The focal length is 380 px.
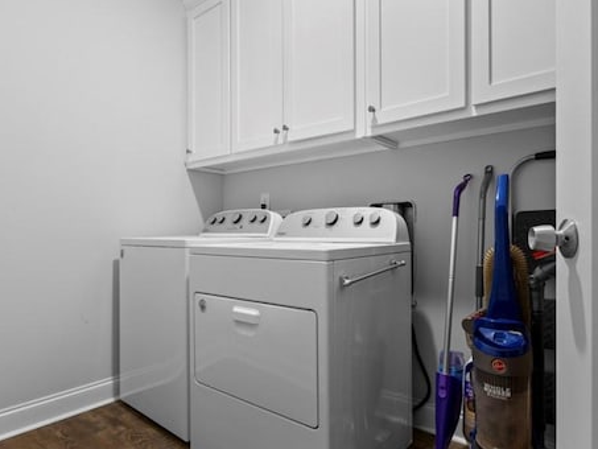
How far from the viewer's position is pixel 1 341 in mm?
1844

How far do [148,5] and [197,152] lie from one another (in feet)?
3.05

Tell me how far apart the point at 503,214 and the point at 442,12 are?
32.5 inches

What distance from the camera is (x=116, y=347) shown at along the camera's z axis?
225cm

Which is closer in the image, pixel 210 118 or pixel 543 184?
pixel 543 184

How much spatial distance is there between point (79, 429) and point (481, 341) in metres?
1.88

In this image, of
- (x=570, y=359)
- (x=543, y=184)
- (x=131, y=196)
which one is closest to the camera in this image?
(x=570, y=359)

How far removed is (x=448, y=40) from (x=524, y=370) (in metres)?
1.18

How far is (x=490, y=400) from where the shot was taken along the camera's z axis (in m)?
1.15

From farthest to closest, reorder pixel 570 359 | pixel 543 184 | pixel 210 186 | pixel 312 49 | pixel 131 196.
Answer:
pixel 210 186, pixel 131 196, pixel 312 49, pixel 543 184, pixel 570 359

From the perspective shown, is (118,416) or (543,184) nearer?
(543,184)

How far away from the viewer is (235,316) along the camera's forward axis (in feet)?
4.80

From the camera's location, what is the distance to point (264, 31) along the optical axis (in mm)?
2078

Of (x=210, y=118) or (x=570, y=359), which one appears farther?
(x=210, y=118)

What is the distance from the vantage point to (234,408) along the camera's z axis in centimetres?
147

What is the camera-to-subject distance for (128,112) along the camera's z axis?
7.58 feet

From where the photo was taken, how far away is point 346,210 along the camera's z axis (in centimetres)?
187

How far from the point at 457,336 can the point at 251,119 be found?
61.1 inches

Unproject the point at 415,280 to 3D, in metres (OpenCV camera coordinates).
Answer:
(0.58, 0.28, 1.88)

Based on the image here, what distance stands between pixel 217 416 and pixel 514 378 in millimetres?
1098

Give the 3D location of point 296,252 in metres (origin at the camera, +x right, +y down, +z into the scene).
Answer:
(-0.01, 0.10, 1.29)

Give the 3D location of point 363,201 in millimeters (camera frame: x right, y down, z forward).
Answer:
(351, -124, 2036)

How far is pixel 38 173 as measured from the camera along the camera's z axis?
6.47 ft
